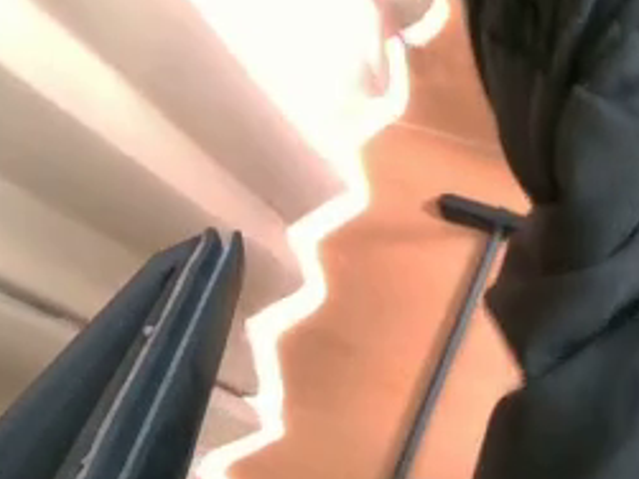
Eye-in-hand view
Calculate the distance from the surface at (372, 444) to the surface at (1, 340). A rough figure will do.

0.6 m.

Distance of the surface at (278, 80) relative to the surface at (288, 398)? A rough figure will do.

0.6 m.

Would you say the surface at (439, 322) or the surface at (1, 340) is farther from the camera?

The surface at (439, 322).

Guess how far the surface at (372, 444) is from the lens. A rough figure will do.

1.4 m.

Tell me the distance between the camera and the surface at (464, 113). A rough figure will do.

1.5 m.

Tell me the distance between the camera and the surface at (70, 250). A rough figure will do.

1.0 m.

